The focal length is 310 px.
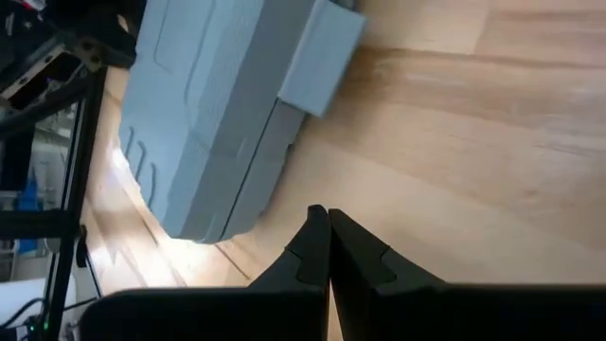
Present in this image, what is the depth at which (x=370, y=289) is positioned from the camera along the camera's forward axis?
0.06 meters

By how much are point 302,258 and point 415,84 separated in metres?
0.09

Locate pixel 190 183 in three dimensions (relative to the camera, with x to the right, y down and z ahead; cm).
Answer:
(-5.5, 0.6, 15.2)

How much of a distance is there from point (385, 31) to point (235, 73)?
0.230 ft

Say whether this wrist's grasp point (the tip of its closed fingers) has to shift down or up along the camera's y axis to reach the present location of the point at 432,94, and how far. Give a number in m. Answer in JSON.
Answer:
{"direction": "up", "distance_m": 0.050}

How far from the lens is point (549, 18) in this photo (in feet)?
0.33

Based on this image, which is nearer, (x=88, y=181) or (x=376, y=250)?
(x=376, y=250)

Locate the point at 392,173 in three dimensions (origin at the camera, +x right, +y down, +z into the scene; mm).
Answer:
(39, 1, 134)

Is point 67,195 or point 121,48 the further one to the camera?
point 67,195

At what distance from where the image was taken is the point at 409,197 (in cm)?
12.8

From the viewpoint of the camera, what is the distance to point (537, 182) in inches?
3.89

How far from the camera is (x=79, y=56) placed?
210 millimetres

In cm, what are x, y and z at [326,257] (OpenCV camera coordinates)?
(0.6, 2.0, 7.1)

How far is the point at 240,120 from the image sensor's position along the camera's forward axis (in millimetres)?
142

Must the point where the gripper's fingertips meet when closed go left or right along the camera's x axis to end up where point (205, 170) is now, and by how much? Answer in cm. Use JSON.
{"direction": "left", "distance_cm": 5.6}

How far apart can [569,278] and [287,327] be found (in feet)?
0.35

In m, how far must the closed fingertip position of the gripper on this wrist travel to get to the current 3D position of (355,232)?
0.03

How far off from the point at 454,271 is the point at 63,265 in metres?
0.59

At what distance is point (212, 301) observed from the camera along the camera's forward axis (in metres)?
0.04

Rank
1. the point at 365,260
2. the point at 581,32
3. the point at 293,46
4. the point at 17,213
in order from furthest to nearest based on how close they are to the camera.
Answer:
the point at 17,213 > the point at 293,46 > the point at 581,32 > the point at 365,260

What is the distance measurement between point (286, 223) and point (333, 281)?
8.8 centimetres

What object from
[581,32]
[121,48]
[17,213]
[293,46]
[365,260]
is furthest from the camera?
[17,213]

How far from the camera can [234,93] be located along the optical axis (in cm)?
13.7

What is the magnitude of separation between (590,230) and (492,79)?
0.185 ft

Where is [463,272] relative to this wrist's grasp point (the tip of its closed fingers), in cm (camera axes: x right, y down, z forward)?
(4.9, 1.8, 0.3)

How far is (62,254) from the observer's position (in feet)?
1.60

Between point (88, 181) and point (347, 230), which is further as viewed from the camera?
point (88, 181)
